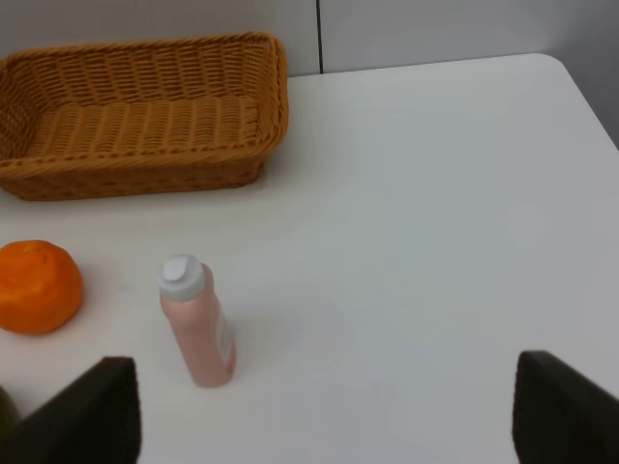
distance from camera to the pink bottle near x=195, y=324?
=> 35.7 centimeters
distance from camera to the surface at x=310, y=134?
=> 60.9 centimeters
distance from camera to the surface at x=379, y=260?
=> 49.1 centimeters
